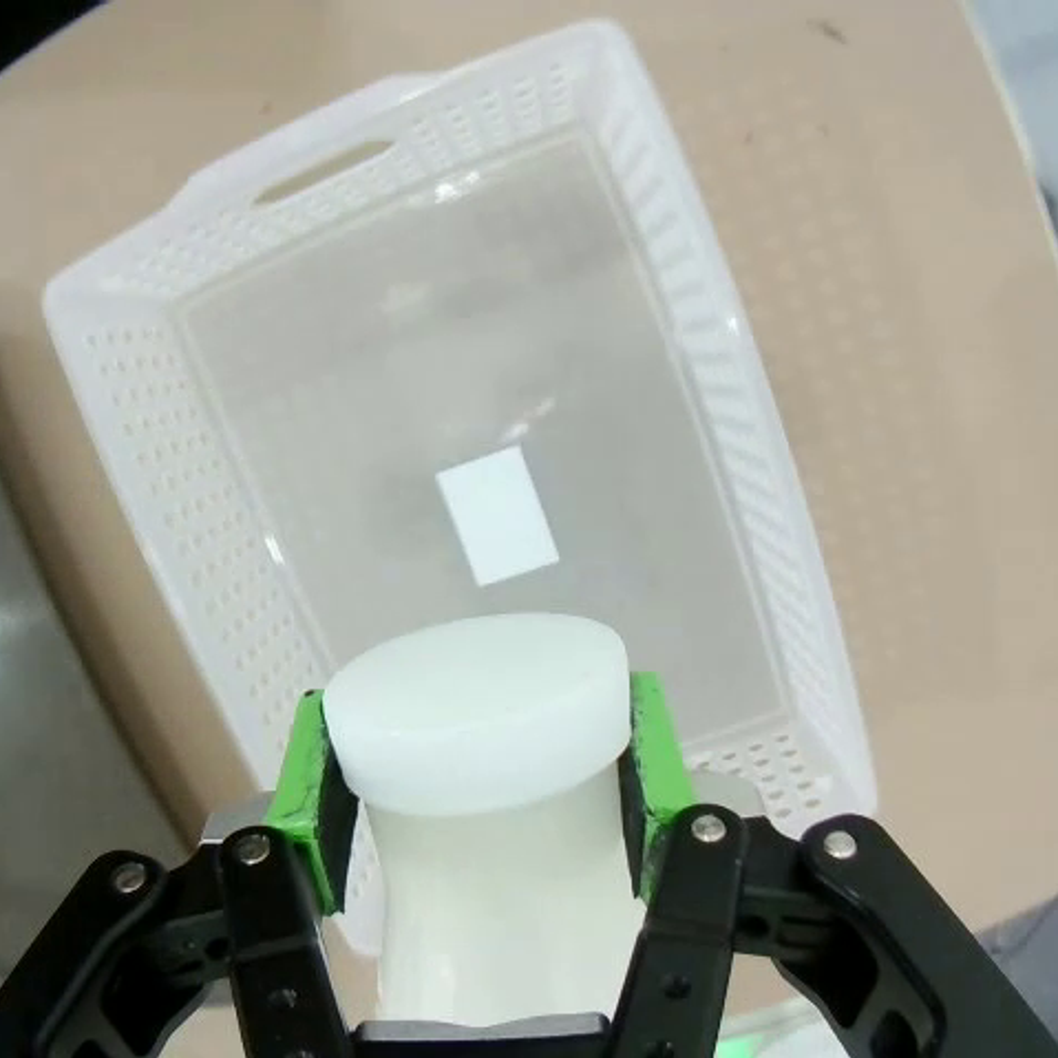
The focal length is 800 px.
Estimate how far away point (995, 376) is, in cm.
28.6
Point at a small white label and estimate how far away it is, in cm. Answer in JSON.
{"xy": [495, 515], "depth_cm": 32.2}
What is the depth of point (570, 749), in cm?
11.9
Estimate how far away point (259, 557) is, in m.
0.33
